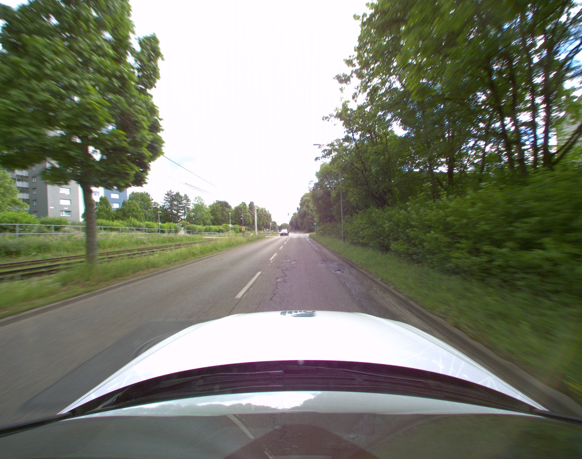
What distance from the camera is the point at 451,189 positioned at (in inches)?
417

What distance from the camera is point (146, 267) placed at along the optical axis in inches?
316

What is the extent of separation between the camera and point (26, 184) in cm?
5276

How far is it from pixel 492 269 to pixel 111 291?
905 cm

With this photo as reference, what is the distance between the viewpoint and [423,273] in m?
5.44

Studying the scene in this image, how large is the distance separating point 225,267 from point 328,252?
6820mm

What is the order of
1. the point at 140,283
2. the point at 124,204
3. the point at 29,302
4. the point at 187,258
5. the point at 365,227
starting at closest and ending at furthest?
the point at 29,302 < the point at 140,283 < the point at 187,258 < the point at 365,227 < the point at 124,204

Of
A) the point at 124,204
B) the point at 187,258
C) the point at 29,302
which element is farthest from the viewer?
the point at 124,204

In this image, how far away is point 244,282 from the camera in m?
6.46

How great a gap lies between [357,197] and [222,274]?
11997mm

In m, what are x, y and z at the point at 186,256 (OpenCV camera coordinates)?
(-5.49, 1.39, 10.99)

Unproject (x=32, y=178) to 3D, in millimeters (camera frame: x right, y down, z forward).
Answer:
(-63308, -11852, 52504)

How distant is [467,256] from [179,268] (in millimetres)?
9649

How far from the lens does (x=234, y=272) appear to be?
25.8 feet

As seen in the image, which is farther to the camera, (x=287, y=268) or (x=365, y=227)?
(x=365, y=227)

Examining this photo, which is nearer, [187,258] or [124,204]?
[187,258]

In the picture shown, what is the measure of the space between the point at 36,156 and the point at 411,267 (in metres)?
9.97

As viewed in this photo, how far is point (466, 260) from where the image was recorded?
4663 millimetres

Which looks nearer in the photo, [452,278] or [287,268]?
[452,278]

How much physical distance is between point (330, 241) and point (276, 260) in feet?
26.9

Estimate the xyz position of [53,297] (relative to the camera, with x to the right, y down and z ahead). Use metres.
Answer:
(-5.21, 1.49, 4.70)

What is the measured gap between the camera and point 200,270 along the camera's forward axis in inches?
330

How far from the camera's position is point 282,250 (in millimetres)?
15981
